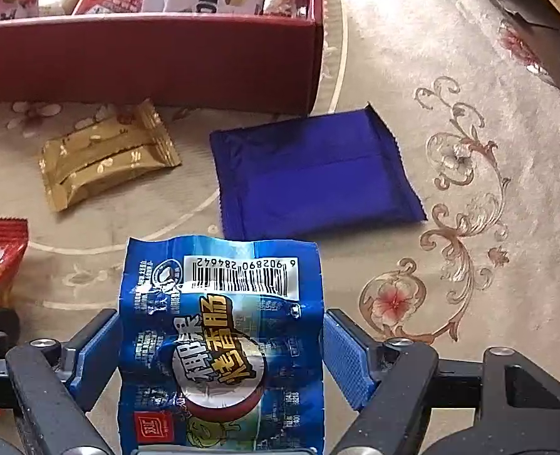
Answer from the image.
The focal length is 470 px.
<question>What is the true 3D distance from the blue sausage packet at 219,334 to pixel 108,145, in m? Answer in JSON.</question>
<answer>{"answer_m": 0.160}</answer>
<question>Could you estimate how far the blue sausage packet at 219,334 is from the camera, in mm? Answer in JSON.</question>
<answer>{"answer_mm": 128}</answer>
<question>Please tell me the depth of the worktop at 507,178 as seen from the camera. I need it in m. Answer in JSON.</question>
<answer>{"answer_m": 0.255}</answer>
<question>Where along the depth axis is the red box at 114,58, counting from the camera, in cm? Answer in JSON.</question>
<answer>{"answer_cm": 23.8}</answer>
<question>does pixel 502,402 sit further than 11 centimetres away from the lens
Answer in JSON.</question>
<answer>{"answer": false}</answer>
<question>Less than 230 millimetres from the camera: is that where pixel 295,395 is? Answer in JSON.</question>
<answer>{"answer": true}</answer>
